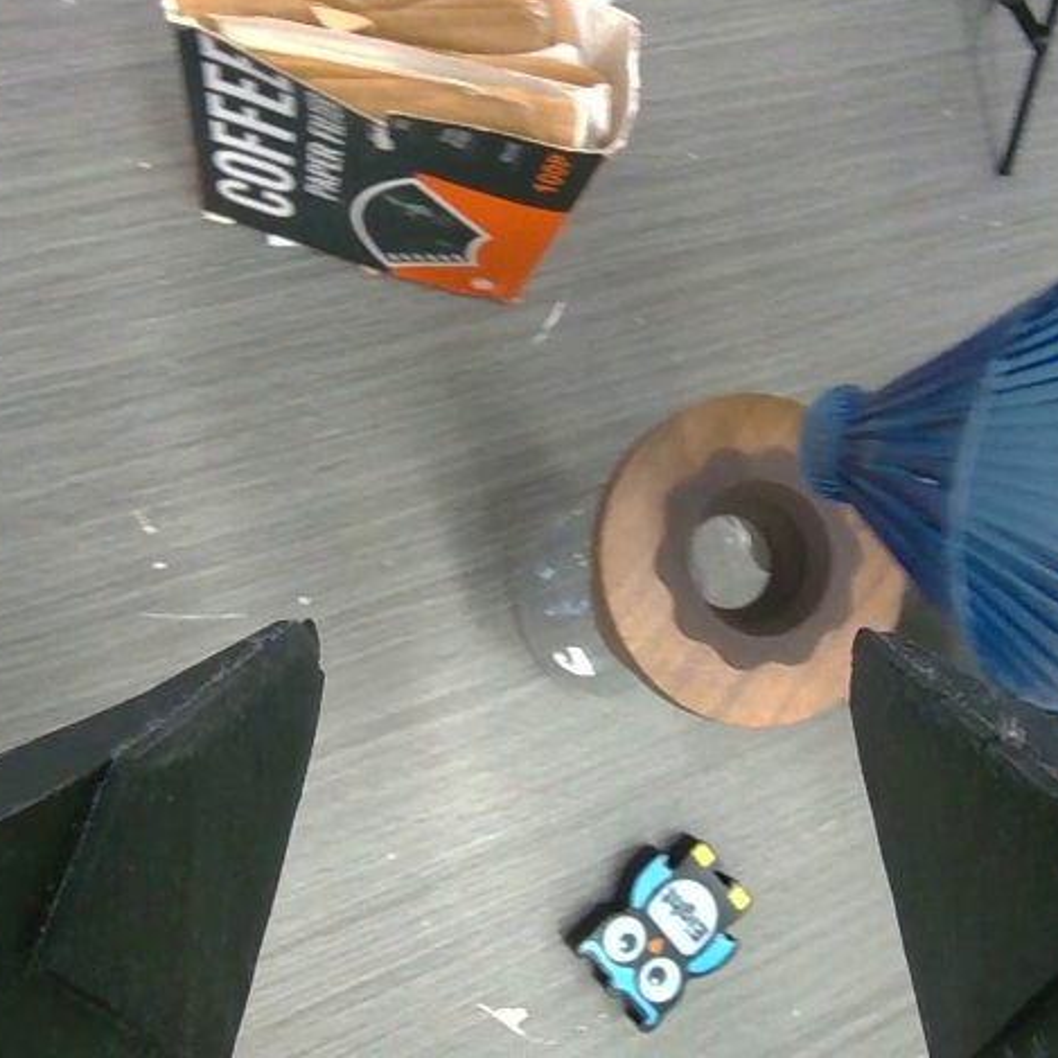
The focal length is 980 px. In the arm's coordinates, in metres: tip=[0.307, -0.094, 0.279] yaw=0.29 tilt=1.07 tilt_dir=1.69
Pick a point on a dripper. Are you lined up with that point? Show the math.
Dripper: pixel (1041, 519)
Going straight down, the gripper lands at: (400, 669)
Error right in the image ~ 0.128 m
Error up in the image ~ 0.032 m
Image right, in the arm's axes = (cos(yaw), sin(yaw)) = (cos(0.29), sin(0.29)) = (0.958, 0.286)
Image up, in the arm's axes = (-sin(yaw), cos(yaw)) = (-0.286, 0.958)
Move = error right * image right + error up * image up = 0.128 * (0.958, 0.286) + 0.032 * (-0.286, 0.958) = (0.113, 0.067) m
Target = tip + move = (0.307, -0.094) + (0.113, 0.067) = (0.420, -0.027) m
Length of the move = sqrt(0.113**2 + 0.067**2) = 0.131 m
Lined up (within 0.02 m)? 0.131 >= 0.02, so no
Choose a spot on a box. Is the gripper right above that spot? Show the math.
Box: pixel (395, 134)
Going straight down, the gripper lands at: (400, 669)
Error right in the image ~ -0.019 m
Error up in the image ~ 0.162 m
Image right, in the arm's axes = (cos(yaw), sin(yaw)) = (cos(0.29), sin(0.29)) = (0.958, 0.286)
Image up, in the arm's axes = (-sin(yaw), cos(yaw)) = (-0.286, 0.958)
Move = error right * image right + error up * image up = -0.019 * (0.958, 0.286) + 0.162 * (-0.286, 0.958) = (-0.065, 0.150) m
Target = tip + move = (0.307, -0.094) + (-0.065, 0.150) = (0.242, 0.056) m
Length of the move = sqrt((-0.065)**2 + 0.150**2) = 0.163 m
Lined up (within 0.02 m)? 0.163 >= 0.02, so no
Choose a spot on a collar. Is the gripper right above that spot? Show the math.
Collar: pixel (736, 562)
Going straight down, the gripper lands at: (400, 669)
Error right in the image ~ 0.094 m
Error up in the image ~ 0.031 m
Image right, in the arm's axes = (cos(yaw), sin(yaw)) = (cos(0.29), sin(0.29)) = (0.958, 0.286)
Image up, in the arm's axes = (-sin(yaw), cos(yaw)) = (-0.286, 0.958)
Move = error right * image right + error up * image up = 0.094 * (0.958, 0.286) + 0.031 * (-0.286, 0.958) = (0.081, 0.057) m
Target = tip + move = (0.307, -0.094) + (0.081, 0.057) = (0.388, -0.037) m
Length of the move = sqrt(0.081**2 + 0.057**2) = 0.099 m
Lined up (within 0.02 m)? 0.099 >= 0.02, so no
